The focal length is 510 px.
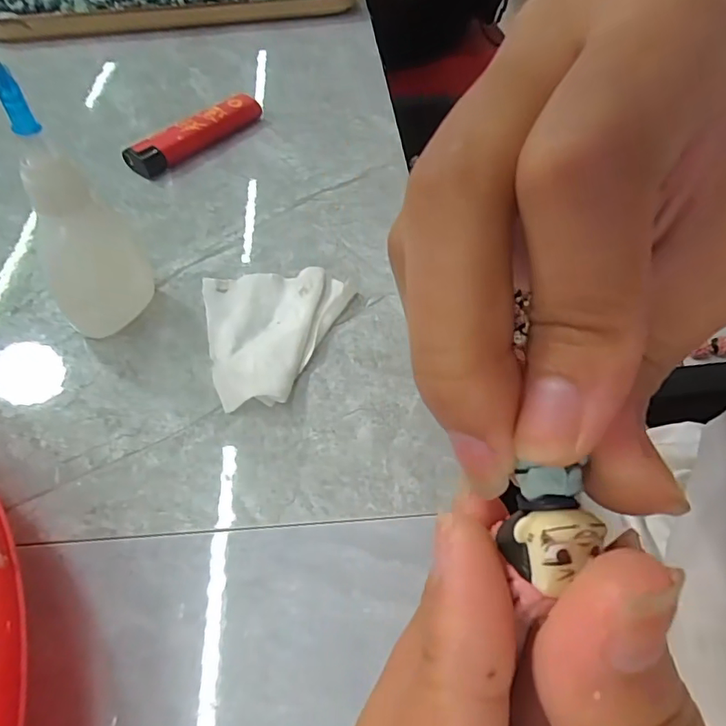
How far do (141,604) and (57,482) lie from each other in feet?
0.158

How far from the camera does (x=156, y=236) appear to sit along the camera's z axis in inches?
8.87

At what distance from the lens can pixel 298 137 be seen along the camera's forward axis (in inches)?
10.82

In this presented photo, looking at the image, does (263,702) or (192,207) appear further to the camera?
(192,207)

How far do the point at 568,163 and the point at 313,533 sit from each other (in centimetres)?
12.1

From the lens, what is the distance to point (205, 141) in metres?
0.260

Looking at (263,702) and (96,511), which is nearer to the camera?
(263,702)

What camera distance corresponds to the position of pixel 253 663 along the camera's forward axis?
12.9 cm

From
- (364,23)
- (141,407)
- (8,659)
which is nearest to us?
(8,659)

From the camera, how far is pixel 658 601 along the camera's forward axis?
64mm

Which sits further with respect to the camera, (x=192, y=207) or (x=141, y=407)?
(x=192, y=207)

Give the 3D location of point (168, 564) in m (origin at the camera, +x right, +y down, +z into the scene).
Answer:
(-0.055, 0.056, 0.143)

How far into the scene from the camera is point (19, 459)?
15.9cm

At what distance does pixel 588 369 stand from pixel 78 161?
272 mm

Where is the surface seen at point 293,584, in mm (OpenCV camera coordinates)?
(-19, 61, 141)

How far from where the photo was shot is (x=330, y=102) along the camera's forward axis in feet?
0.988

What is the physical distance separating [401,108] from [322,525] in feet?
1.720

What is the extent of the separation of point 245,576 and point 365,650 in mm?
38

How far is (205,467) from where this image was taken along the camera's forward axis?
0.160 metres

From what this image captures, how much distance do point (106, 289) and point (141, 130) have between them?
139 mm

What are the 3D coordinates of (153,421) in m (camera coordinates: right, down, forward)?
(-0.069, 0.019, 0.169)

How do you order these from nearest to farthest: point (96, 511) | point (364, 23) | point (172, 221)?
point (96, 511) → point (172, 221) → point (364, 23)

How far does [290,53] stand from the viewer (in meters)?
0.344
